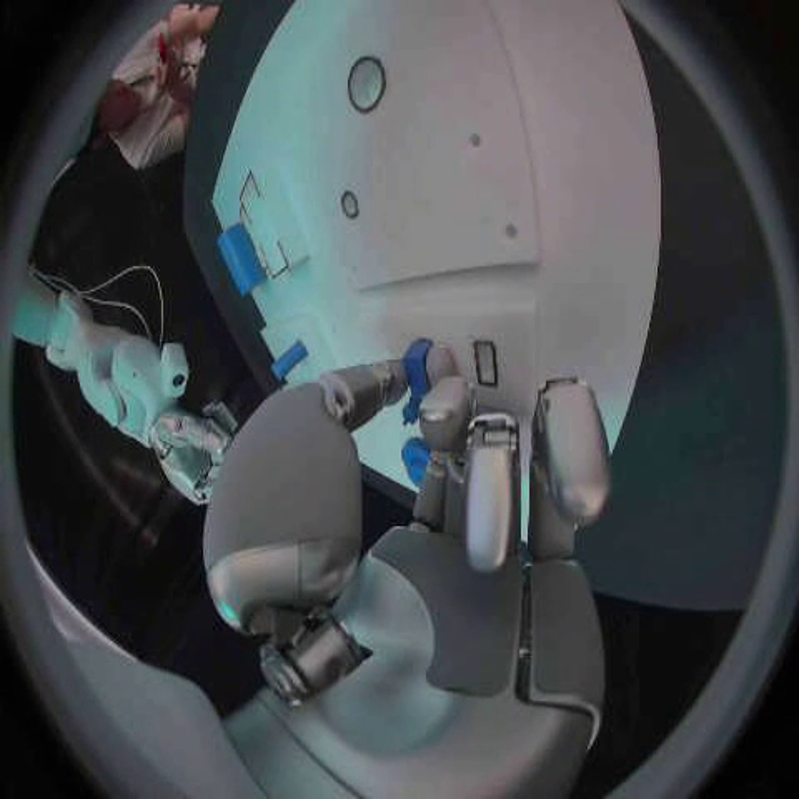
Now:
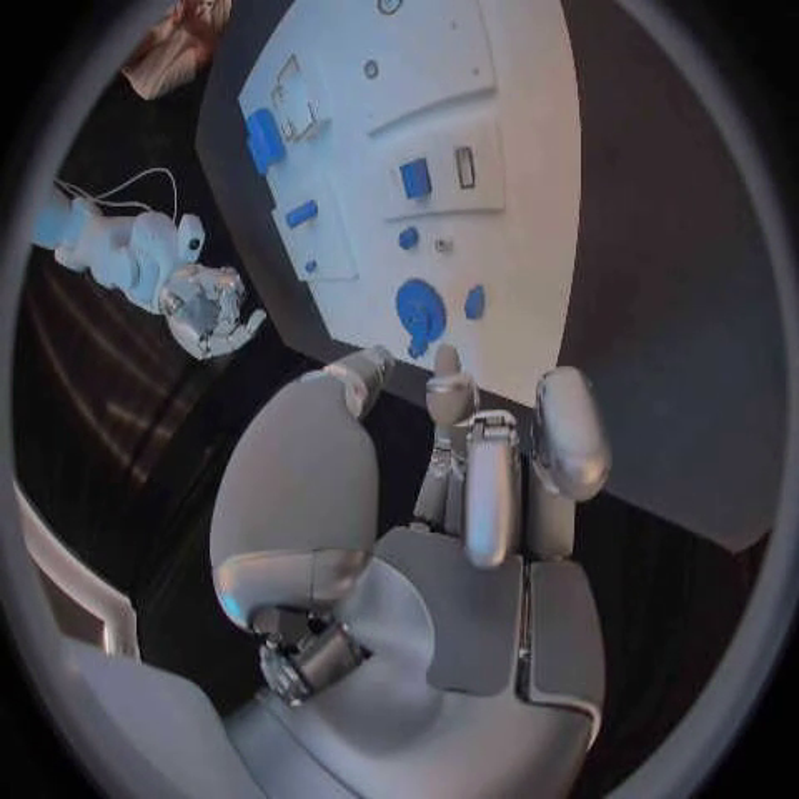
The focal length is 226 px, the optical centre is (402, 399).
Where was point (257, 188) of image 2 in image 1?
[245, 301]
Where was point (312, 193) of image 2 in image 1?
[301, 332]
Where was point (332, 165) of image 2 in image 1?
[319, 310]
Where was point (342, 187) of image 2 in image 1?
[333, 337]
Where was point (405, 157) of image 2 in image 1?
[406, 332]
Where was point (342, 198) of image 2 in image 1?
[334, 348]
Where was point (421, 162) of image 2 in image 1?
[428, 347]
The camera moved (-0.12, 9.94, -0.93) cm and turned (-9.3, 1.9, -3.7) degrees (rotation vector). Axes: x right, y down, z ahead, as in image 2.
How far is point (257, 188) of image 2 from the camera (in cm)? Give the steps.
Match in image 1: (245, 301)
Lens distortion: too large to triangulate
Depth ~ 26.9 cm
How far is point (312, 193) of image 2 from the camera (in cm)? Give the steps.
Match in image 1: (301, 332)
Lens distortion: too large to triangulate
Depth ~ 21.8 cm
